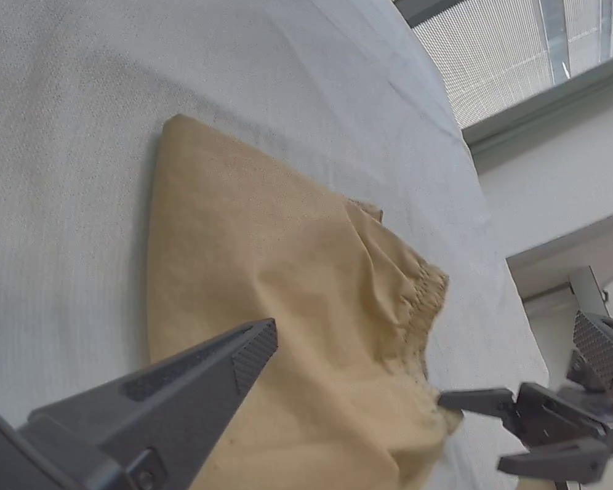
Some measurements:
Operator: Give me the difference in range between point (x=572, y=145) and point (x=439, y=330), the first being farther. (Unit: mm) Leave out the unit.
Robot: 1016
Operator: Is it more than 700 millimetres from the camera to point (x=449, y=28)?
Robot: yes
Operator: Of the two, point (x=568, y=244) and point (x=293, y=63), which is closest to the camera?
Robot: point (x=293, y=63)
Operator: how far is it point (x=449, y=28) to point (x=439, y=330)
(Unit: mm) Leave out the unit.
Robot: 1406
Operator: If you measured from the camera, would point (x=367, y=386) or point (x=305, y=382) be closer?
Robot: point (x=305, y=382)
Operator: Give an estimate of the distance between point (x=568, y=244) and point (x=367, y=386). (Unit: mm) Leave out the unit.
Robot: 2210
